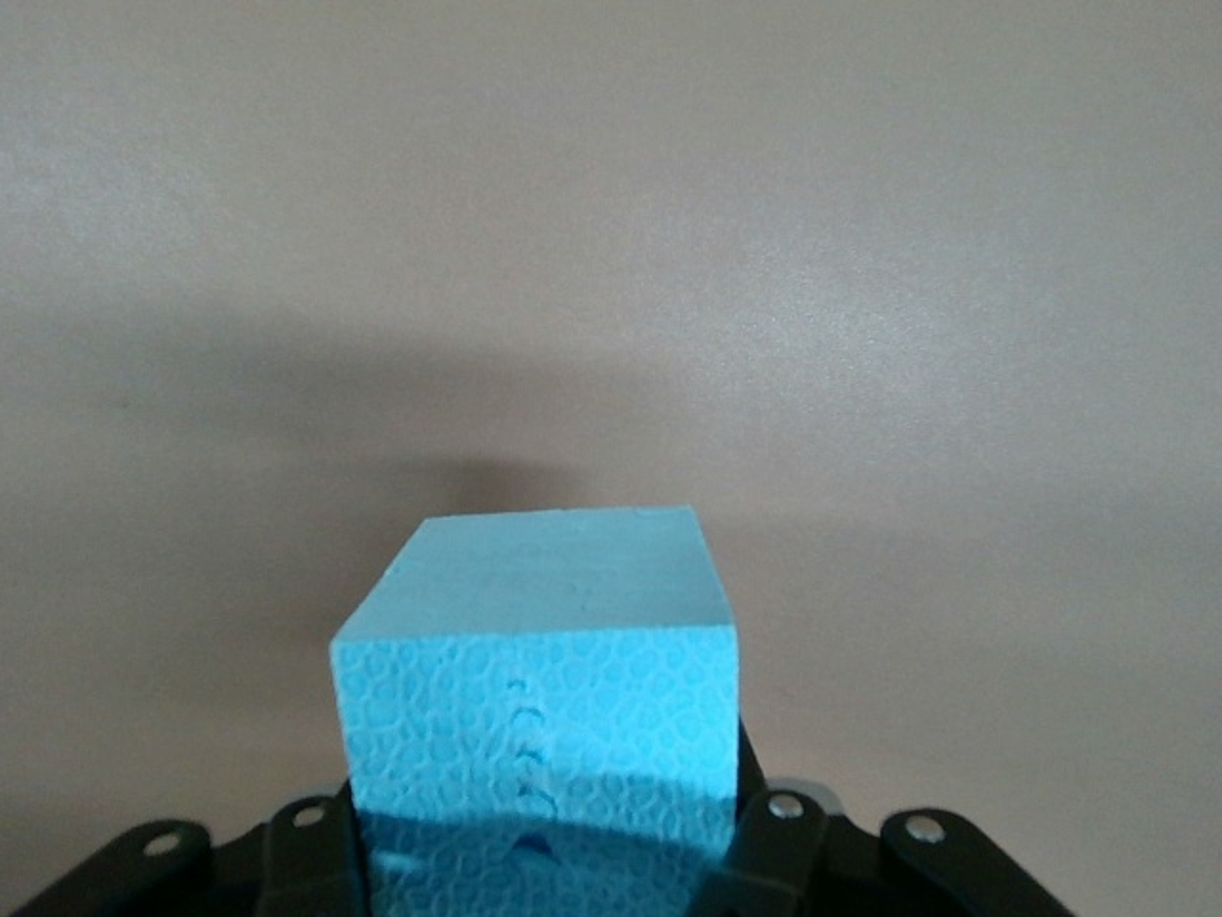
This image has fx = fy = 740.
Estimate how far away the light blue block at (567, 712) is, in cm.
10.8
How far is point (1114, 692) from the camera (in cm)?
27.3
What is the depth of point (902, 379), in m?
0.253
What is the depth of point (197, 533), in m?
0.257
